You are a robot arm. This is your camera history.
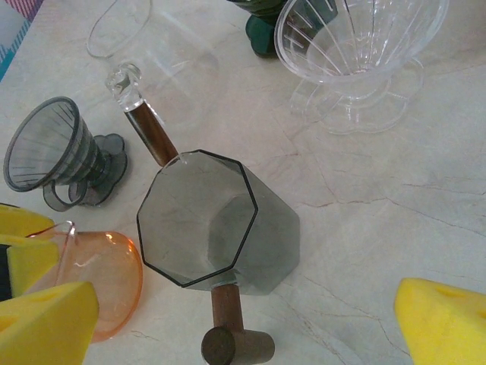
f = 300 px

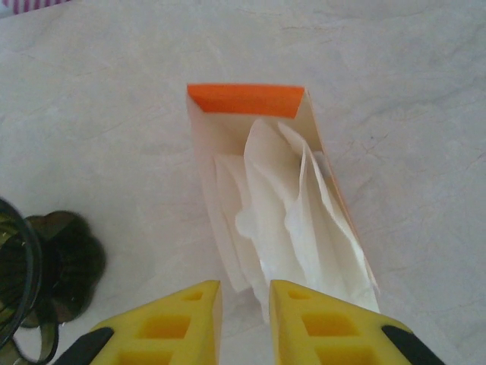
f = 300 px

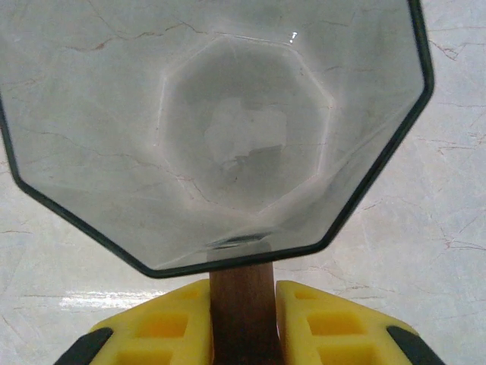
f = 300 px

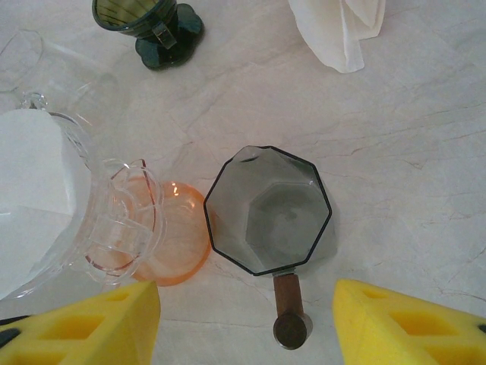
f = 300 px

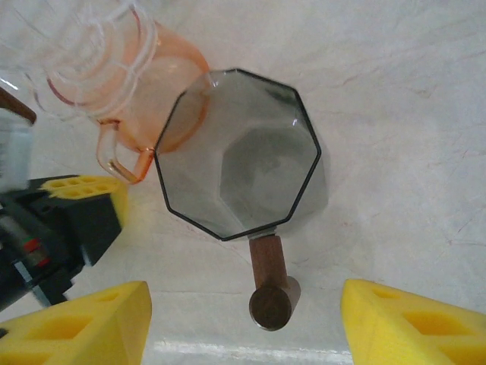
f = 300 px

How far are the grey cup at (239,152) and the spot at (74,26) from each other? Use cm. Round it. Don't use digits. Twenty-four centimetres
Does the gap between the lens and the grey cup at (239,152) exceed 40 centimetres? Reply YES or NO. NO
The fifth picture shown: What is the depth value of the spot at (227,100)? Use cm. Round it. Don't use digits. Sixteen centimetres
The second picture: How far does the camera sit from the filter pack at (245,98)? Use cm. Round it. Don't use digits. Thirteen centimetres
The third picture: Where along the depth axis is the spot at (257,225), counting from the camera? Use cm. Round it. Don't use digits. Sixteen centimetres
